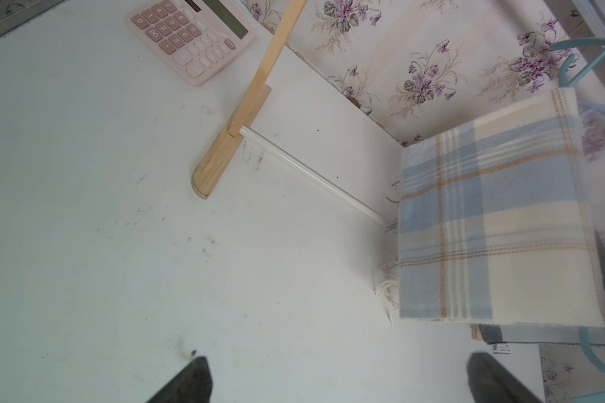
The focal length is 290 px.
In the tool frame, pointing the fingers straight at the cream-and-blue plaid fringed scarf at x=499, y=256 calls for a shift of 17.3 centimetres right and 10.1 centimetres down.
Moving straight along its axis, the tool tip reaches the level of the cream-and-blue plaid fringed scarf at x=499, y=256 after 19.6 centimetres.
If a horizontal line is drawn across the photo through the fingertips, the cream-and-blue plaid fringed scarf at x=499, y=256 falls above it.
